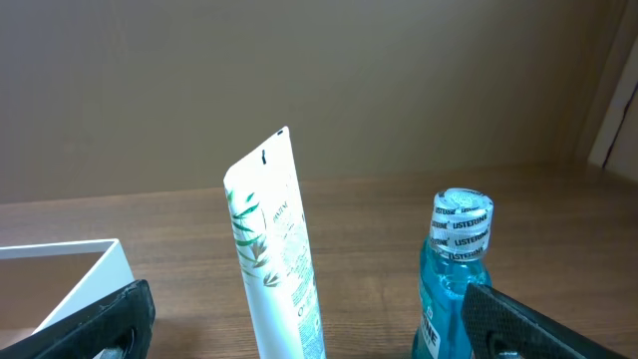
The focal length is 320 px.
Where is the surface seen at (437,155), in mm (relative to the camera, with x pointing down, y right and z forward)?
(-45, 236, 630)

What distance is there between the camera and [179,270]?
411 millimetres

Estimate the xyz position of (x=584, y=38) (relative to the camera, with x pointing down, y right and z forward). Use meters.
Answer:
(-0.239, 0.459, 0.548)

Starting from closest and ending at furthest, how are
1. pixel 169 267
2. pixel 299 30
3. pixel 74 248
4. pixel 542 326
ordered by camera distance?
pixel 542 326, pixel 74 248, pixel 169 267, pixel 299 30

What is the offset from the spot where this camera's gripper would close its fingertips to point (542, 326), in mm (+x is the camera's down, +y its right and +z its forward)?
(-4, 47, -28)

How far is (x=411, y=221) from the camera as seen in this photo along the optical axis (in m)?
0.480

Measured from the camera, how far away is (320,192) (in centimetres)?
58.7

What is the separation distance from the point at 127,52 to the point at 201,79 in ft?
0.407

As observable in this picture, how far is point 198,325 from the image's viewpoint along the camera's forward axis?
1.082ft

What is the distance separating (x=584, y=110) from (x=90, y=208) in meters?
0.941

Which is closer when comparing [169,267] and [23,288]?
[23,288]

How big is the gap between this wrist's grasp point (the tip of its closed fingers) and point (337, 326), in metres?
0.249

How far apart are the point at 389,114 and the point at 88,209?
57.8 centimetres

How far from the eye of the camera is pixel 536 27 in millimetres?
537

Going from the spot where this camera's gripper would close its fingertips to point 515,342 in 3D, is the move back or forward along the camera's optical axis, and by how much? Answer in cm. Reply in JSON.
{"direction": "back", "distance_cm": 2.2}

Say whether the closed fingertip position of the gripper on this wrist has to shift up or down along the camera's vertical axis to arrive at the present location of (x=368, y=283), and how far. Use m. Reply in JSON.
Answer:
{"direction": "down", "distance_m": 0.085}

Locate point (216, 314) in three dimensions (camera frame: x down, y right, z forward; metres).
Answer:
(0.144, -0.105, 0.341)

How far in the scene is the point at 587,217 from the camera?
1.503 ft

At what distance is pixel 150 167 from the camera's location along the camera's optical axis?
615 mm

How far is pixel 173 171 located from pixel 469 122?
568 millimetres

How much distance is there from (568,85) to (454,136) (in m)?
0.218

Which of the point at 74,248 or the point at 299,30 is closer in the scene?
the point at 74,248

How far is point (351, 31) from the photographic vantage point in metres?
0.528

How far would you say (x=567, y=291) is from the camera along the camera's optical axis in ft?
1.106

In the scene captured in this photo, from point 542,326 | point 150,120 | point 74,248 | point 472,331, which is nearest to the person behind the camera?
point 542,326

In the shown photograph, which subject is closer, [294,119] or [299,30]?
[299,30]

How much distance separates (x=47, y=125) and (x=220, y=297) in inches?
19.11
